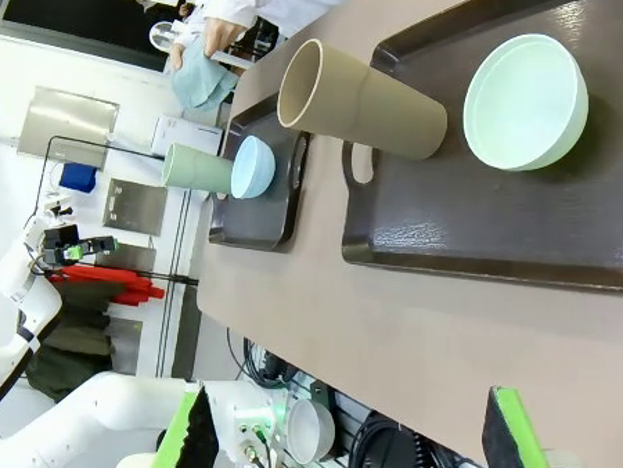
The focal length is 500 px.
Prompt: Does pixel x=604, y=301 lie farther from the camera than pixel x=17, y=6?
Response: Nope

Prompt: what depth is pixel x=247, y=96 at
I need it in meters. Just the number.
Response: 1.14

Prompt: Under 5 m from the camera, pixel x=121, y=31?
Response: Yep

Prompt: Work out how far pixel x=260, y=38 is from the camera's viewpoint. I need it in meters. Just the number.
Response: 3.06

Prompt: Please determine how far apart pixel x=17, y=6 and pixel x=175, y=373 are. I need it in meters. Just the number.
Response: 3.59

